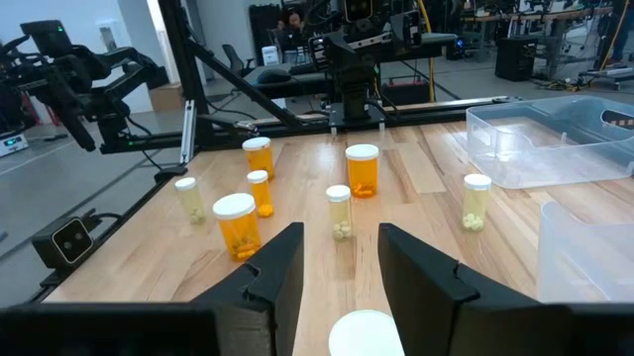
1. If this photo were rotated 90 degrees clockwise, would the white cap at pixel (234, 206) be above or below the bottle at pixel (338, 193)?
above
2. If the white cap at pixel (234, 206) and the bottle at pixel (338, 193) swapped places, which one would move rightward in the picture, the white cap at pixel (234, 206) or the bottle at pixel (338, 193)?
the white cap
